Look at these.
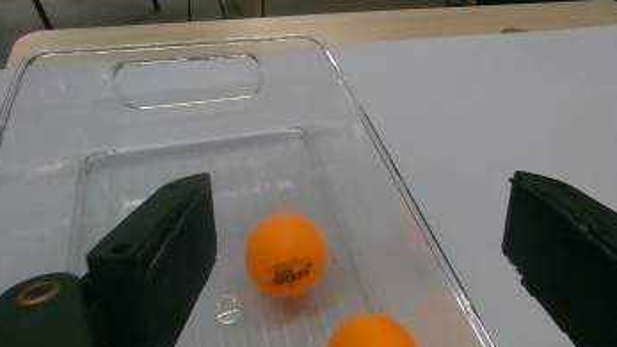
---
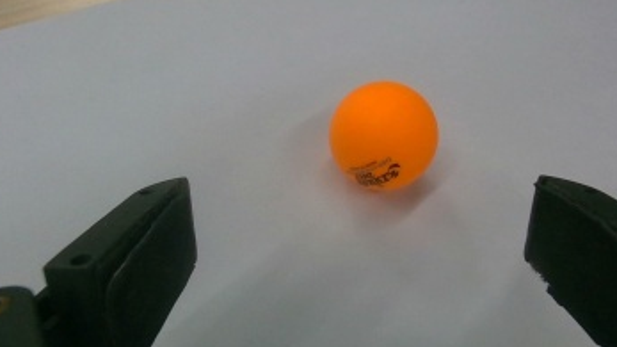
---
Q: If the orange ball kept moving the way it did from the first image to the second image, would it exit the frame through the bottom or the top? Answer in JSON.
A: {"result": "the top"}
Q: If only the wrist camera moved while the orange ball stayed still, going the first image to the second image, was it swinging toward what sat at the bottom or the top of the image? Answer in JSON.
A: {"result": "the bottom"}
